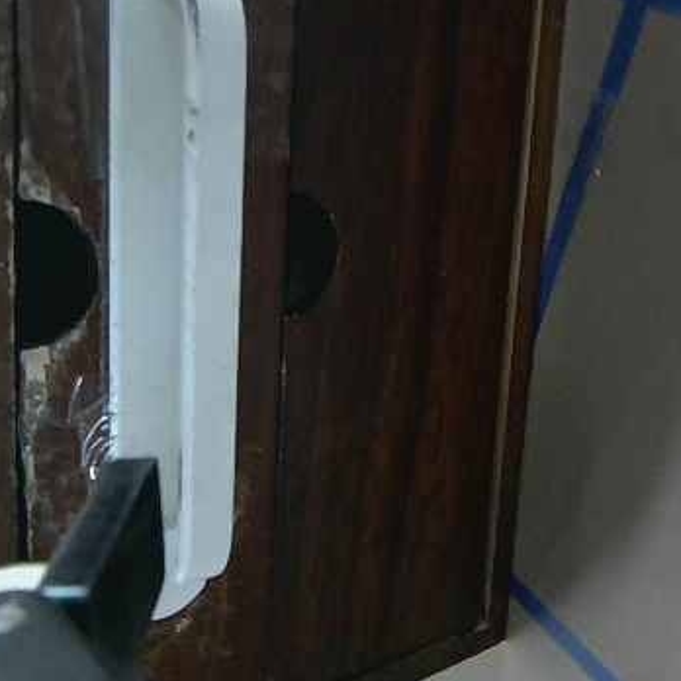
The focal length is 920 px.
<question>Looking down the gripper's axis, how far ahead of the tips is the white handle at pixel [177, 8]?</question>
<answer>About 8.7 cm</answer>
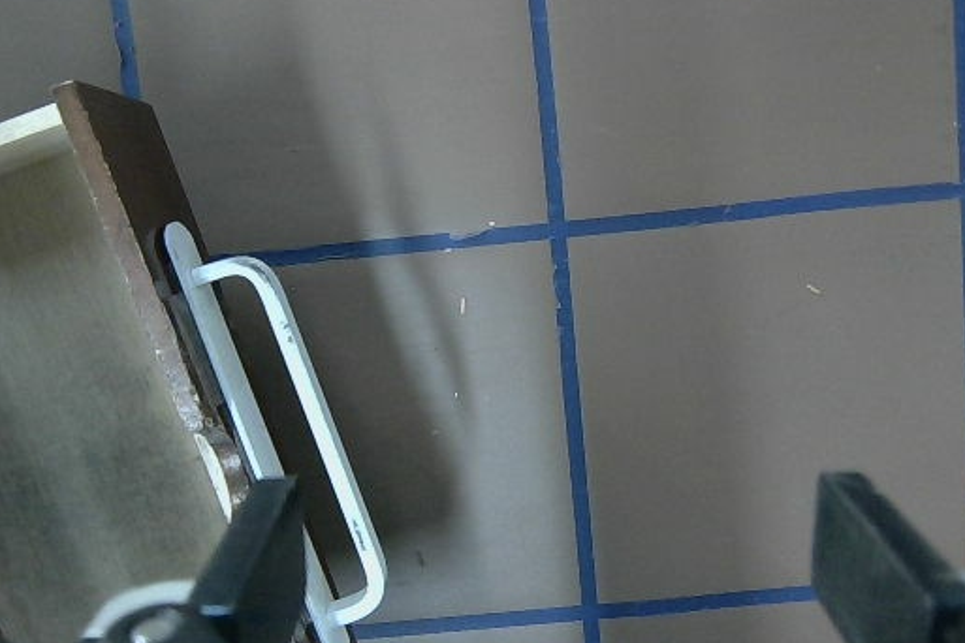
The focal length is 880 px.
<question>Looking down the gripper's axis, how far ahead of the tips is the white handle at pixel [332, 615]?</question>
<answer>About 18.9 cm</answer>
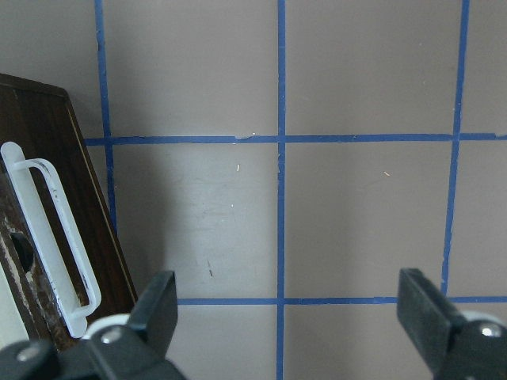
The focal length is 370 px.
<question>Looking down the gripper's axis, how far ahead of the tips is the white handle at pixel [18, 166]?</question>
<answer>About 18.6 cm</answer>
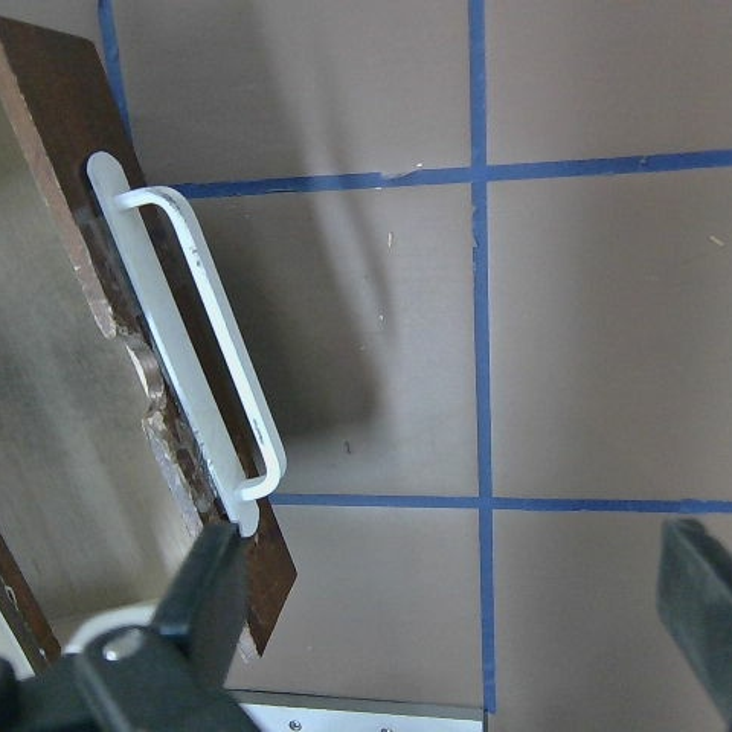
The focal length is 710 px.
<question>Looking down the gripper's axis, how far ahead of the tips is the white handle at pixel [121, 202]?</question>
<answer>About 18.7 cm</answer>
